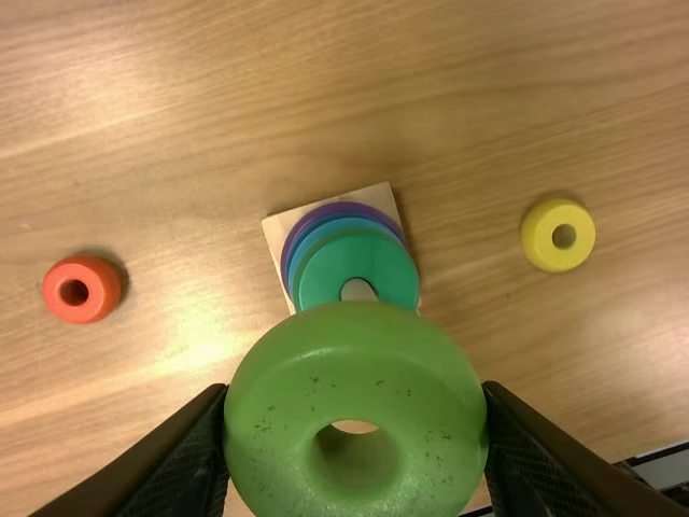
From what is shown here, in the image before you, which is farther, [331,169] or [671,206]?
[671,206]

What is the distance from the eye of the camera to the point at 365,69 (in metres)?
0.271

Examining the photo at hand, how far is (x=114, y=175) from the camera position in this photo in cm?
26.7

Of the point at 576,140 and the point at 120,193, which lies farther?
the point at 576,140

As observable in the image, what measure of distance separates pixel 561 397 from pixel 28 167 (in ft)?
1.320

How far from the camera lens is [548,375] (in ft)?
1.030

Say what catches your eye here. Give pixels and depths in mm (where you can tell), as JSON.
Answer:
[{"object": "light green ring", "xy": [355, 351]}, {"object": "orange ring", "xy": [82, 290]}, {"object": "dark green ring", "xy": [322, 273]}, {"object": "peg", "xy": [360, 290], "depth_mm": 177}]

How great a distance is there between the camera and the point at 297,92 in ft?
0.884

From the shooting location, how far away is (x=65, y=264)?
0.834 feet

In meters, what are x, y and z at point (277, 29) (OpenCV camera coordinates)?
(-0.045, -0.143, 0.263)

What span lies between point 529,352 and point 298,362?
28.2cm

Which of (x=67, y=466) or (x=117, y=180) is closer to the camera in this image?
(x=117, y=180)

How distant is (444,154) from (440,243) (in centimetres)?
6.1

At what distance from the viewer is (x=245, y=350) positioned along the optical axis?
0.291 m

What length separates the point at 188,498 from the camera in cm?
7.0

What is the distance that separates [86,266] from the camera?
256 millimetres

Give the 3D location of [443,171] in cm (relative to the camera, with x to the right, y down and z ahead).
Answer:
(6.4, -5.7, 28.5)

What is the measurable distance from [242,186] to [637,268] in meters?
0.290
